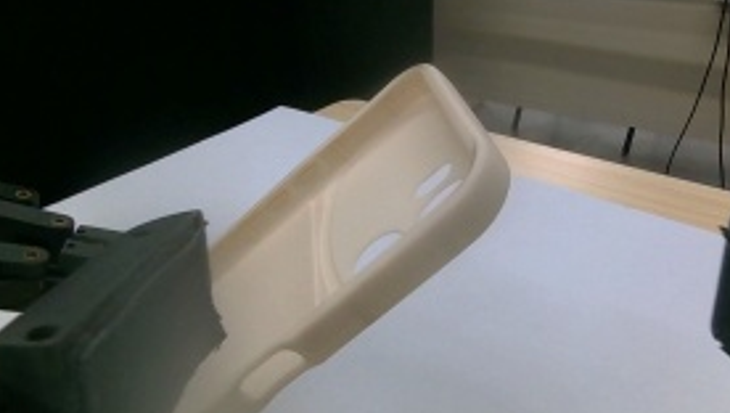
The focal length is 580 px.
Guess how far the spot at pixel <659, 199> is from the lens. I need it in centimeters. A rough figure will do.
It's about 44 centimeters away.
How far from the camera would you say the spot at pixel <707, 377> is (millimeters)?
Its depth is about 272 millimeters.
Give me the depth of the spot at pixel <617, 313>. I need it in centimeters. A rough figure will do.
The camera is 32 centimeters from the spot at pixel <617, 313>.
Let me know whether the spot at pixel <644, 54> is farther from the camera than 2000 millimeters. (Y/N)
N
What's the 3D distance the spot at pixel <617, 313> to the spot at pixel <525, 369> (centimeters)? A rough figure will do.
It comes to 7 centimeters.
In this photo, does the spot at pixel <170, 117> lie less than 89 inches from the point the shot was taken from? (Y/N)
Y
